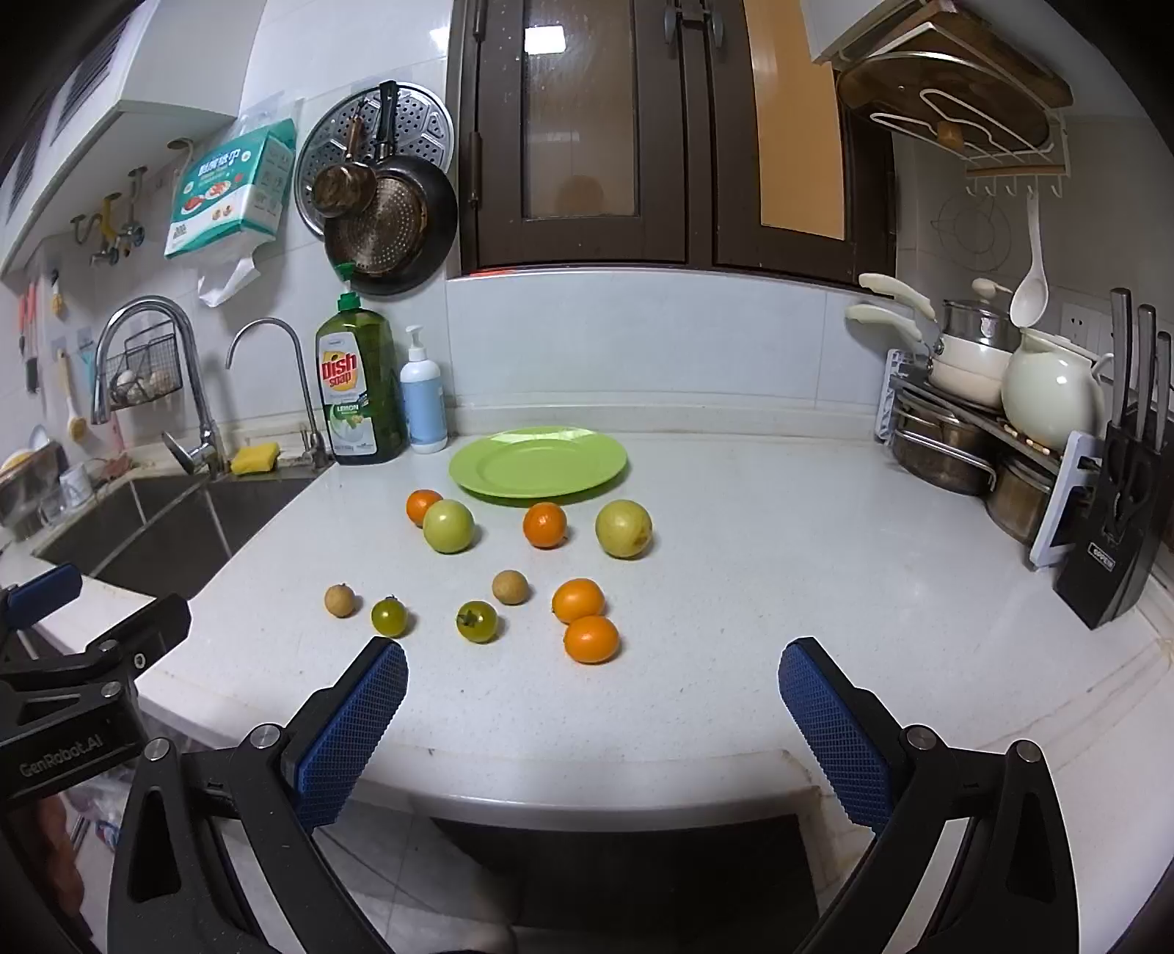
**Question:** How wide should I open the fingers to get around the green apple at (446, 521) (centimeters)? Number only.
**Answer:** 4.6

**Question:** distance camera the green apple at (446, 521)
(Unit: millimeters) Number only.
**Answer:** 389

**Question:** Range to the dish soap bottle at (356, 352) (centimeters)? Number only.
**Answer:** 52.5

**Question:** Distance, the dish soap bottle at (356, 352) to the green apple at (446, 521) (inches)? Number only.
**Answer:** 12.5

